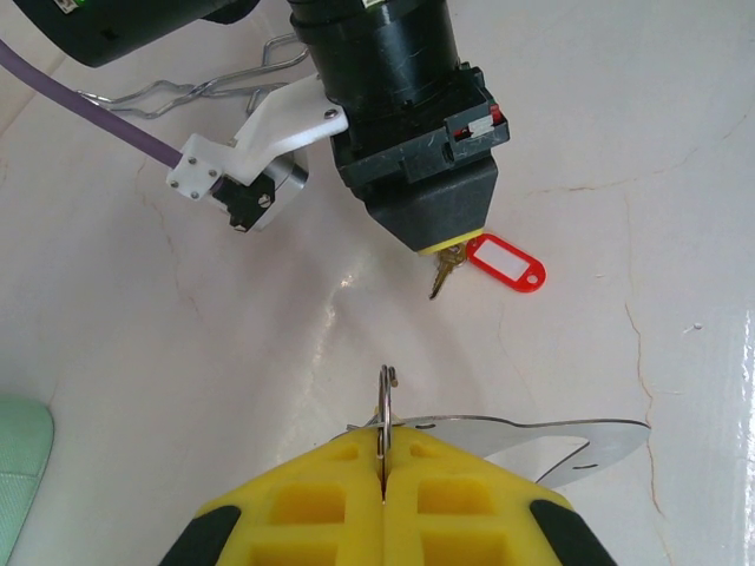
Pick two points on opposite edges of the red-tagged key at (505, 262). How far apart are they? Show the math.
True size ~ 2.1 cm
Endpoints: (497, 277), (514, 247)
Size in the image = sqrt((514 - 497)**2 + (277 - 247)**2) = 34 px
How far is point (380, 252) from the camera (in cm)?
29.1
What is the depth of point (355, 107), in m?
0.179
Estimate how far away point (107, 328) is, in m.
0.324
